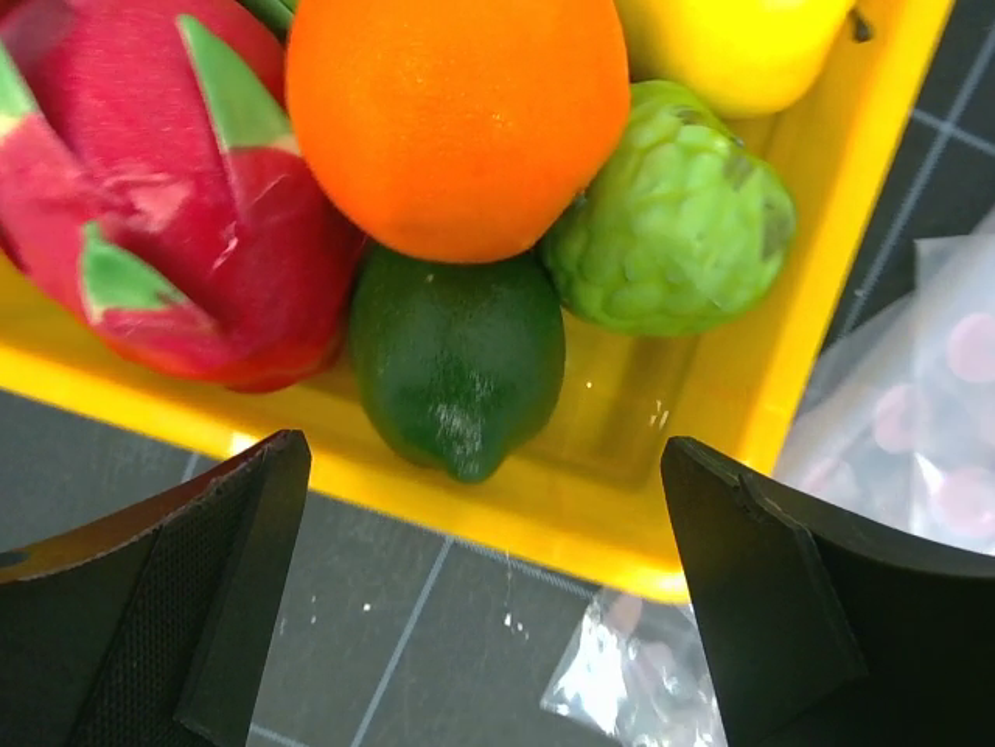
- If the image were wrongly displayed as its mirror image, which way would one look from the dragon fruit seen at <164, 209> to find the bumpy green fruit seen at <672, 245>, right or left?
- left
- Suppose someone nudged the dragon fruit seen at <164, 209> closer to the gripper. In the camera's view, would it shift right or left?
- right
